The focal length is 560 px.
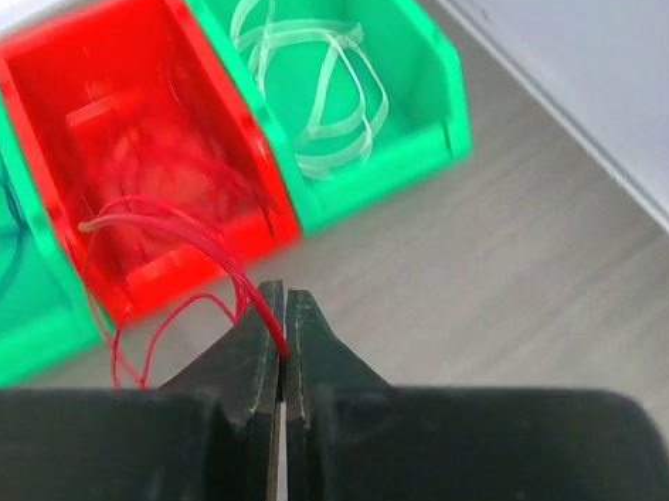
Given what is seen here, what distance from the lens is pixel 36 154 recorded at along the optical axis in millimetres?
287

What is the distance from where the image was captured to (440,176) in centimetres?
37.9

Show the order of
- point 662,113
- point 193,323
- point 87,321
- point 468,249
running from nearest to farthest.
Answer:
point 87,321 → point 193,323 → point 468,249 → point 662,113

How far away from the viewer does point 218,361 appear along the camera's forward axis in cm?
9.2

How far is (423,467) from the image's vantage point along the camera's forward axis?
1.28 inches

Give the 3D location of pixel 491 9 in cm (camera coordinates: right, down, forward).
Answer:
(13.0, -20.2, 46.7)

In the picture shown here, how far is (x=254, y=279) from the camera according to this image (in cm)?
35.1

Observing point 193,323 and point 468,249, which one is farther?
point 468,249

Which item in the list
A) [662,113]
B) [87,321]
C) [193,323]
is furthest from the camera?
[662,113]

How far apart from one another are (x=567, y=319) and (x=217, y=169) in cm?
24.3

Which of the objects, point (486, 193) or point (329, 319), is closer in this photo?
point (329, 319)

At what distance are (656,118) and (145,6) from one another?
349mm

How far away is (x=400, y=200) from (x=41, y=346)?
235 mm

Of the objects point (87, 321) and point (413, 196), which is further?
point (413, 196)

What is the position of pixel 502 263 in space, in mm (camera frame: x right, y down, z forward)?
(106, 8, 360)

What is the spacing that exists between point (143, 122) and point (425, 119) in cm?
19.5

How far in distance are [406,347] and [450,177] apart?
0.394 ft

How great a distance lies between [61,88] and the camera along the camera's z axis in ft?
1.158

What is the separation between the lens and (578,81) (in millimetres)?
432

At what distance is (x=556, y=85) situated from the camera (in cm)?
45.3

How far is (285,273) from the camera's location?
0.353 meters

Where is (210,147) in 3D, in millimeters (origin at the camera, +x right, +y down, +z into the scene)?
(-86, -71, 378)

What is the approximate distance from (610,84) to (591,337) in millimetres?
189
